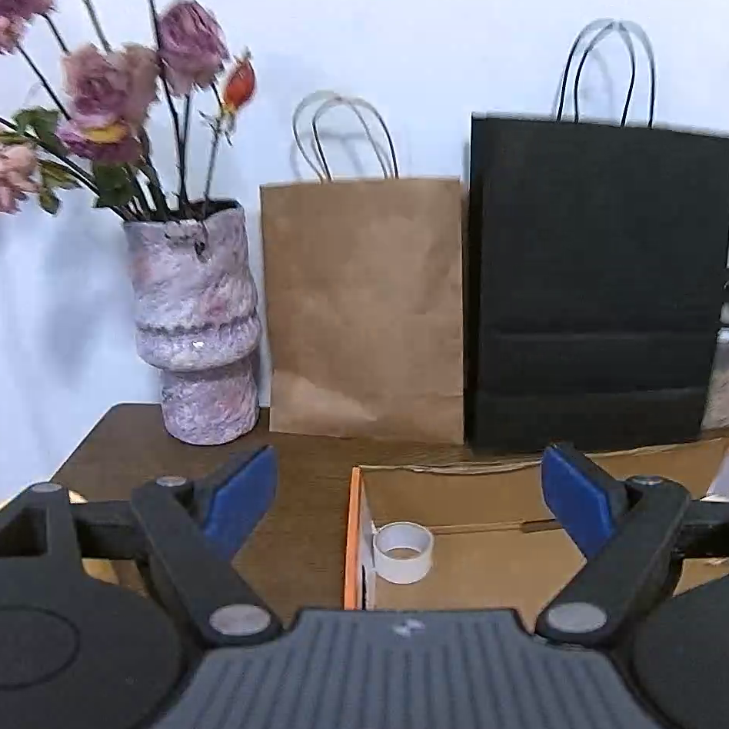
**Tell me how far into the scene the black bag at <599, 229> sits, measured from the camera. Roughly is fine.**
0.50 m

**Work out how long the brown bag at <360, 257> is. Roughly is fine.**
0.35 m

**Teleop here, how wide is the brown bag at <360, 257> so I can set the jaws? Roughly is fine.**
0.20 m

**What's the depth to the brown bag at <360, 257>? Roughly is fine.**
0.56 m

